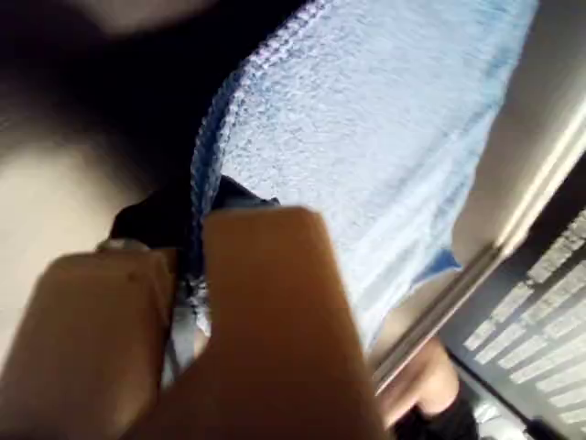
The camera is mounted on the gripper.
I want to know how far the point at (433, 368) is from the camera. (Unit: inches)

33.3 in

